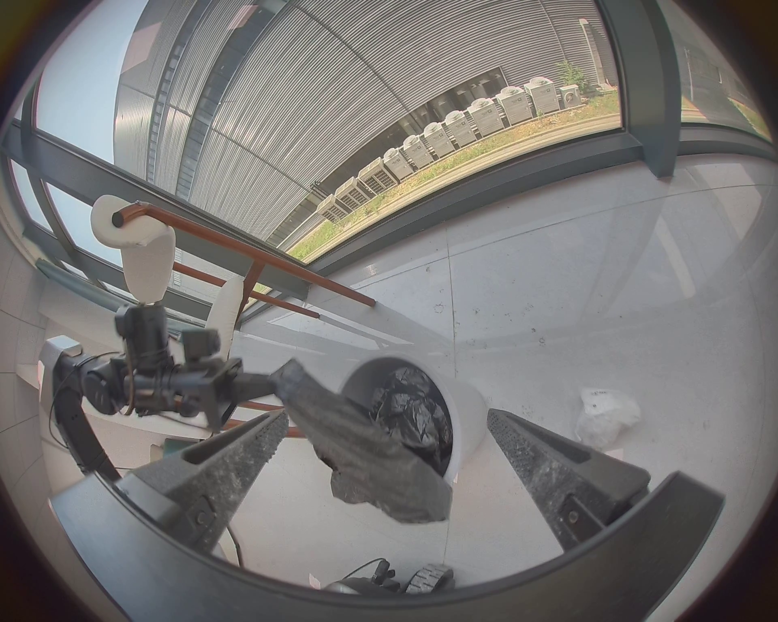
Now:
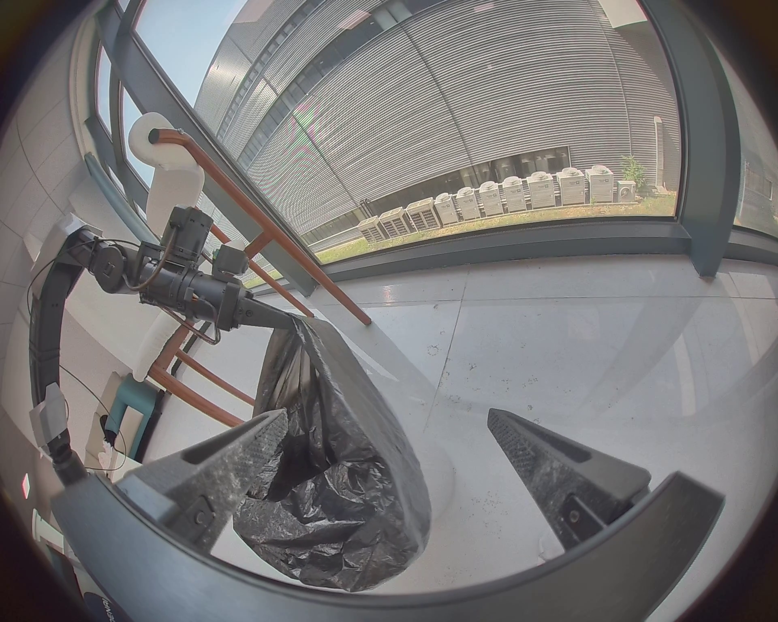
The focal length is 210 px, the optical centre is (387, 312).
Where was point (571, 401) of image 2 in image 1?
[565, 315]
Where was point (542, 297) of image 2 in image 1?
[517, 233]
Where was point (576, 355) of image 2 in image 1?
[560, 276]
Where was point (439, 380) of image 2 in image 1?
[452, 331]
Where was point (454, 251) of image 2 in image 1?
[427, 214]
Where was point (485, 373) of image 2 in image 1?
[488, 314]
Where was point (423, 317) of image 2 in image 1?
[420, 282]
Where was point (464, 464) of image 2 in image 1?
[497, 391]
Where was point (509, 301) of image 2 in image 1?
[490, 246]
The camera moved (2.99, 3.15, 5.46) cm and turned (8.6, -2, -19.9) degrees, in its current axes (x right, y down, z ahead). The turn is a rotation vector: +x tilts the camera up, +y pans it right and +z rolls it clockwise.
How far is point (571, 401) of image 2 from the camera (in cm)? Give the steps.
In image 1: (565, 315)
Lens distortion: too large to triangulate
Depth by eye ≈ 26.7 cm
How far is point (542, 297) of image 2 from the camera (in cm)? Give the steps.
In image 1: (517, 233)
Lens distortion: too large to triangulate
Depth by eye ≈ 41.5 cm
